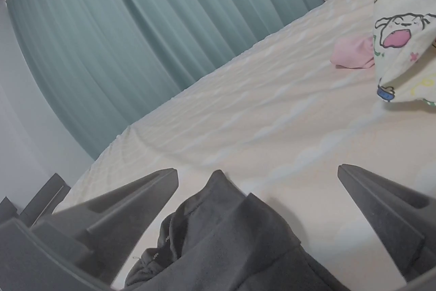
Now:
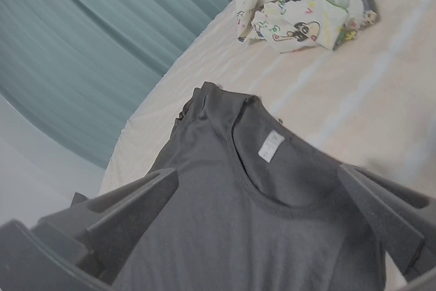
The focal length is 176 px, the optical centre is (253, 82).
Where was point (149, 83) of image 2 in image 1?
[165, 92]
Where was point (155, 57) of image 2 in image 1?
[182, 65]
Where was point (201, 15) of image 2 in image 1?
[246, 32]
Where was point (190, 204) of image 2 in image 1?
out of view
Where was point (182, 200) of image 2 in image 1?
out of view
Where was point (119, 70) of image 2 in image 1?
[138, 67]
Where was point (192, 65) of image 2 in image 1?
[222, 95]
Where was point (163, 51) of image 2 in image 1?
[193, 61]
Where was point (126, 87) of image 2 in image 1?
[141, 87]
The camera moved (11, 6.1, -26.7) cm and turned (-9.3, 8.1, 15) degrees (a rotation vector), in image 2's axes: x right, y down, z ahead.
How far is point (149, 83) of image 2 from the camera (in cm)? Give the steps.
Same point in image 1: (165, 92)
Lens distortion: too large to triangulate
Depth by eye ~ 152.4 cm
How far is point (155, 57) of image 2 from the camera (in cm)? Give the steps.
Same point in image 1: (182, 65)
Lens distortion: too large to triangulate
Depth by eye ~ 143.8 cm
